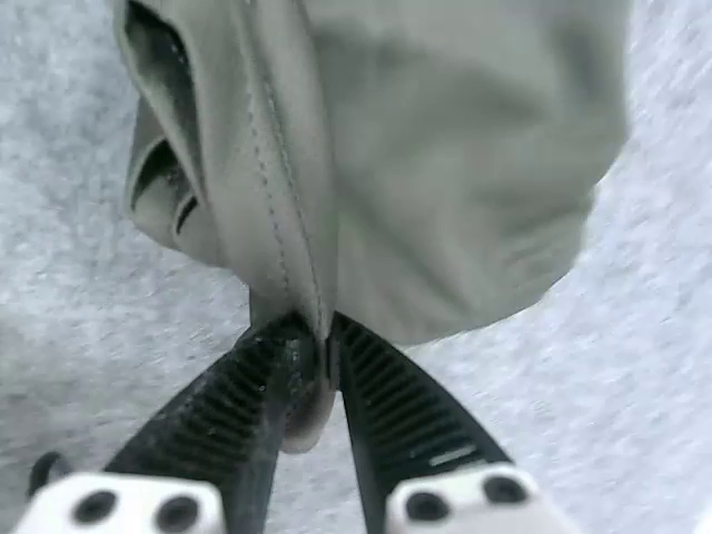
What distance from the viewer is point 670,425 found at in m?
0.341

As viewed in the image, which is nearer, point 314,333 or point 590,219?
point 314,333

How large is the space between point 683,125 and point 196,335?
22.9cm

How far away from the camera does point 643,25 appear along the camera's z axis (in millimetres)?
198

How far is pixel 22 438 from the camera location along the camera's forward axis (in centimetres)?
18.0

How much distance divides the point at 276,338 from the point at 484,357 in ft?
0.510

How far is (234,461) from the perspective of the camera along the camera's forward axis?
0.086 metres

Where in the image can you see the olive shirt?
(445, 146)

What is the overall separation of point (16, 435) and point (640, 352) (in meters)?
0.307

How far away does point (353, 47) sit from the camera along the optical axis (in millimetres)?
152

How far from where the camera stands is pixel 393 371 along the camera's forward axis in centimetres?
11.0

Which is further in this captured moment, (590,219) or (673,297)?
(673,297)

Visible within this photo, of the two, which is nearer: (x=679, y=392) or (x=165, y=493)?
(x=165, y=493)

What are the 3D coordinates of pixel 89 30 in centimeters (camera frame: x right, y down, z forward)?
(-7.0, -6.2, 13.7)

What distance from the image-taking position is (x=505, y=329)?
0.244 meters

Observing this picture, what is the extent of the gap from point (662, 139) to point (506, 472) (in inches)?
8.14

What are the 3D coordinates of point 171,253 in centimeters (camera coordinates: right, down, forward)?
(-6.0, -0.3, 17.1)

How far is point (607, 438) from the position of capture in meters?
0.321
